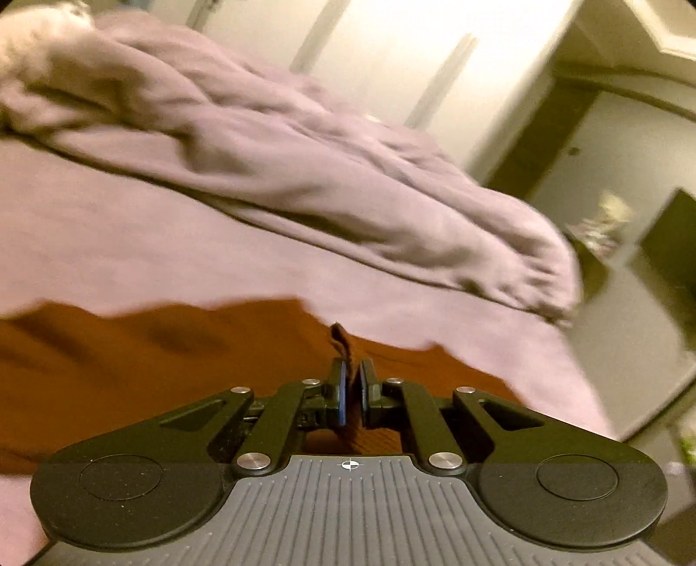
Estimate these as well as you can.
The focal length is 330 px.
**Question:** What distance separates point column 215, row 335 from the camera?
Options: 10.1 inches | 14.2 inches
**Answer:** 10.1 inches

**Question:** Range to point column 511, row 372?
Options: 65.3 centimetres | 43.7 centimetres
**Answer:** 43.7 centimetres

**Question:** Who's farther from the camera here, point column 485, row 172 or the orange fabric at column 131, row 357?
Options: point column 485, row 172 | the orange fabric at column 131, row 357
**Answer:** point column 485, row 172

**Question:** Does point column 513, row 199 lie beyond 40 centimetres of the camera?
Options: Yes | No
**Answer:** Yes

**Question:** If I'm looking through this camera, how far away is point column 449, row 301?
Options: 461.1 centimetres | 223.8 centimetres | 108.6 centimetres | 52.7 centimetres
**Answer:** 52.7 centimetres

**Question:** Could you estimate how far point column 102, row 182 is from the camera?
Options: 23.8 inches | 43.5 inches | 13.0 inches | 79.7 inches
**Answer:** 13.0 inches

